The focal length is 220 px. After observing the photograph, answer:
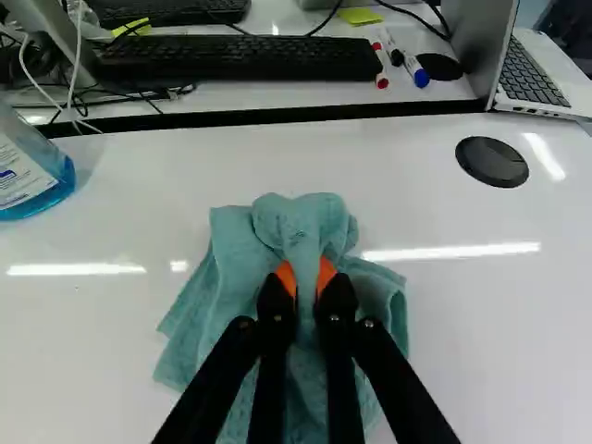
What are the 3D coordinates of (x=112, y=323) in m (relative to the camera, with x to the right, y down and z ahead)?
(-0.164, 0.079, 0.186)

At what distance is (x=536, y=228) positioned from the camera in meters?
0.23

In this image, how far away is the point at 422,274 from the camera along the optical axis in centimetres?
21.0

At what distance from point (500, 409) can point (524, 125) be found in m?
0.37

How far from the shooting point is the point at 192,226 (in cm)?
23.2

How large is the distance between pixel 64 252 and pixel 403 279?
12.84 inches

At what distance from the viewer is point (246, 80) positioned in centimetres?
35.1

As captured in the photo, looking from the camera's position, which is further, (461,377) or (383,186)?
(383,186)

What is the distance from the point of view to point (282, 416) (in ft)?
0.28

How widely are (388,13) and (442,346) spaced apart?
0.66m

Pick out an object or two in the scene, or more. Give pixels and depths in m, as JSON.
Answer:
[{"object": "laptop", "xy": [536, 79], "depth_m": 0.340}, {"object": "round black disc", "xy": [492, 162], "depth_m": 0.276}, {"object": "green towel", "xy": [277, 231], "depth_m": 0.165}, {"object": "keyboard", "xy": [240, 57], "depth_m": 0.325}]

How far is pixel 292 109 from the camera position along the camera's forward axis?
12.59 inches

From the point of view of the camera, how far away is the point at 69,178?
247mm

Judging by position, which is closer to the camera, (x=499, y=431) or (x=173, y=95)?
(x=499, y=431)

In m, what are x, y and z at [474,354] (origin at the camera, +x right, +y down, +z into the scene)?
(0.139, 0.102, 0.178)

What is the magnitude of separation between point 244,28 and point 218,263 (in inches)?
20.14

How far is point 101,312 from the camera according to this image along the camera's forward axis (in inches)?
7.48

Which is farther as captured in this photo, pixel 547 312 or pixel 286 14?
pixel 286 14
